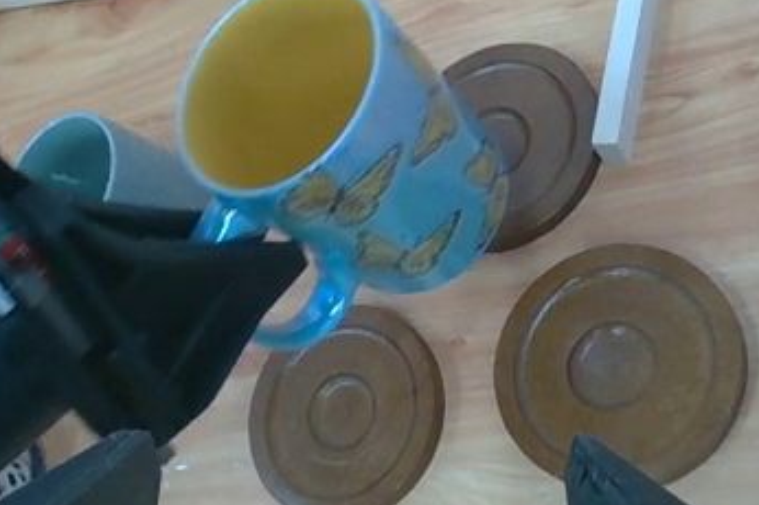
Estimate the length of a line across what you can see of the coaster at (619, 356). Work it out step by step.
True size ≈ 11.1 cm
Opposite edges: (495, 354), (747, 369)
Size in pixels = √((747 − 495)² + (369 − 354)²) = 252 px
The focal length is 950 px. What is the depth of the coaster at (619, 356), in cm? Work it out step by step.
Depth = focal length × true size ÷ size in pixels = 950 × 11.1 ÷ 252 = 41.8 cm
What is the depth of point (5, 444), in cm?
27.2
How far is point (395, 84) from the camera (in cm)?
30.9
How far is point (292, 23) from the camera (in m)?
0.34
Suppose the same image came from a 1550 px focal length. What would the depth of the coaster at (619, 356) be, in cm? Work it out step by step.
Depth = focal length × true size ÷ size in pixels = 1550 × 11.1 ÷ 252 = 68.3 cm
